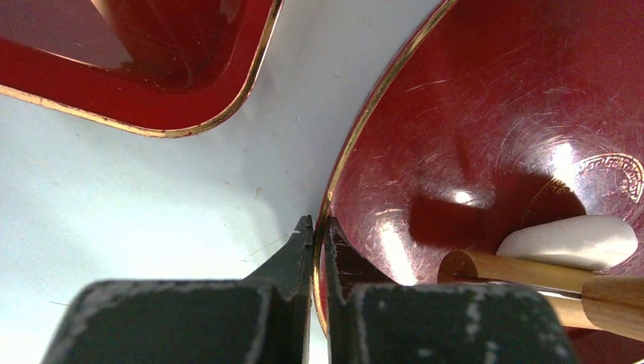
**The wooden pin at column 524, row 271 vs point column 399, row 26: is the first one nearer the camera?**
no

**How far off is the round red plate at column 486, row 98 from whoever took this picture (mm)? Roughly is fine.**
137

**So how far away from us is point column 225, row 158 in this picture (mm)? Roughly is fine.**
131

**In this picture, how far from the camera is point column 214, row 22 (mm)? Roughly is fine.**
105

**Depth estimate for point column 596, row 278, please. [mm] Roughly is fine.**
131

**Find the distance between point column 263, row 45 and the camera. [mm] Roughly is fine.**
94

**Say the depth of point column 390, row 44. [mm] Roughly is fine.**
119

